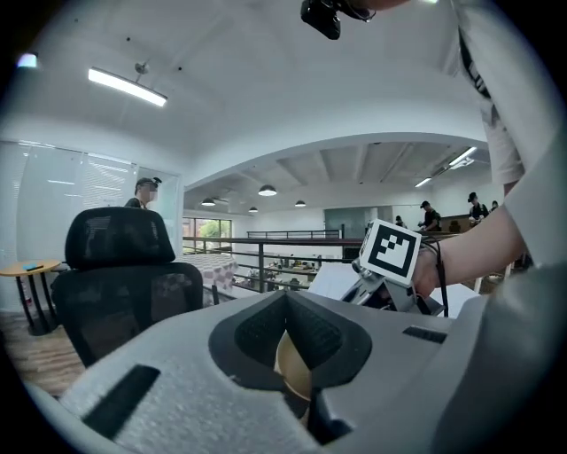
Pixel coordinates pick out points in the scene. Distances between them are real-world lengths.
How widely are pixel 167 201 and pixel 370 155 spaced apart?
6.423 m

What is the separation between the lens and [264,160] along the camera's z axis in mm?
1939

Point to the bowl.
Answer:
[293,371]

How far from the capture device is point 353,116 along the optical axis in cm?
126.9

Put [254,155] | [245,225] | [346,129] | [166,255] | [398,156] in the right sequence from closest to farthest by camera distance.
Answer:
1. [166,255]
2. [346,129]
3. [254,155]
4. [398,156]
5. [245,225]

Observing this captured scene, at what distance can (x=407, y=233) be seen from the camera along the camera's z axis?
0.142m

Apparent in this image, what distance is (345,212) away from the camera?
7018 mm

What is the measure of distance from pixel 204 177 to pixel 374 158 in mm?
5615

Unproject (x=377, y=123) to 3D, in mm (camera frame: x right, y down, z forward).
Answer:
(1086, -1186, 1158)

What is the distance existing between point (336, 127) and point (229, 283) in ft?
7.254

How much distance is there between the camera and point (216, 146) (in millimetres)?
2321

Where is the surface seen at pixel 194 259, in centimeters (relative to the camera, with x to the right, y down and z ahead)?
(-120.2, 45.9, 155.3)

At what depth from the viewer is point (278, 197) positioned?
7806mm

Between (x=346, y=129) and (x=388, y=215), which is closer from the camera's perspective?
(x=346, y=129)

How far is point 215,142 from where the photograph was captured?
2.351 metres

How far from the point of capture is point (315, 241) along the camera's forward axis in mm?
1554

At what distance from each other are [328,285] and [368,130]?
1684 mm

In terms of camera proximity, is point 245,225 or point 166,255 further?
point 245,225
